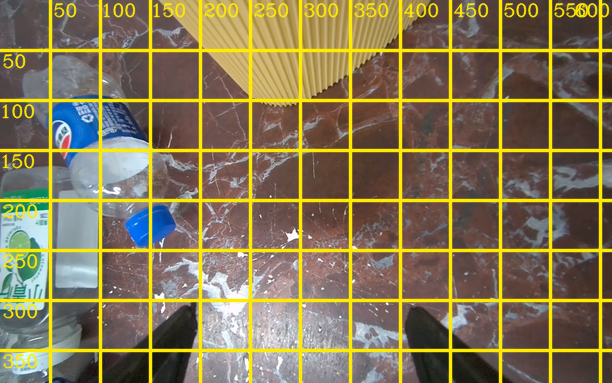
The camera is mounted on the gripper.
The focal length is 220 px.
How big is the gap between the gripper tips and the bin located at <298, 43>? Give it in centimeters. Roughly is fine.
13
